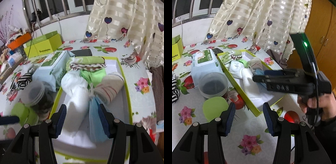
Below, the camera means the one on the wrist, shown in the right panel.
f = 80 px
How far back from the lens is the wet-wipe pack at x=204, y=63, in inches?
About 7.2 in.

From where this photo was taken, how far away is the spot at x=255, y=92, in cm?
Somewhere near 21.6 cm.

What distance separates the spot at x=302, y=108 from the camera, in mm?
About 145 mm from the camera.

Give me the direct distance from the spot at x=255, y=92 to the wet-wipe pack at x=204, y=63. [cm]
About 16.6 cm, straight-line.

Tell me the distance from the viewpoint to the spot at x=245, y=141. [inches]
I'd say 5.3 in.

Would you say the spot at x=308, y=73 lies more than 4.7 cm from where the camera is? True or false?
true

